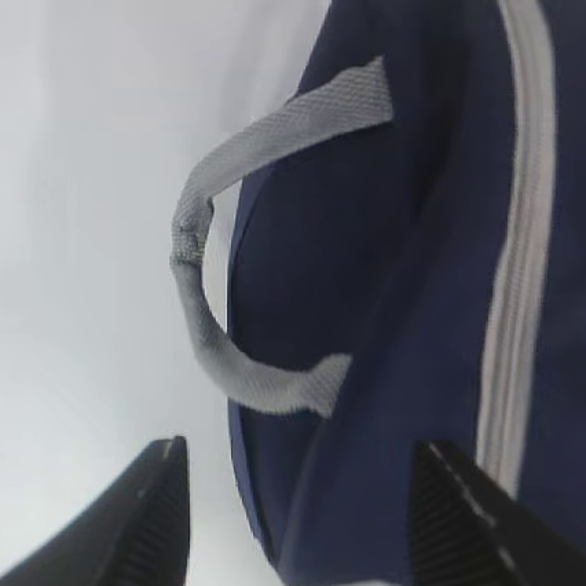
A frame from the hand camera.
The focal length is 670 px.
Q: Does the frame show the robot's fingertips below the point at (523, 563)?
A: No.
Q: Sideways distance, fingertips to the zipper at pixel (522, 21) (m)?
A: 0.071 m right, more or less.
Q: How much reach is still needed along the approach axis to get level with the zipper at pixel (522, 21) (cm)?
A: Still 13.2 cm.
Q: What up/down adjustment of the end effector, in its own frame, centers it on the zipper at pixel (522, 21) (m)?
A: Go 0.080 m up.
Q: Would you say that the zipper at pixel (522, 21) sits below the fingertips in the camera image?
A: No.
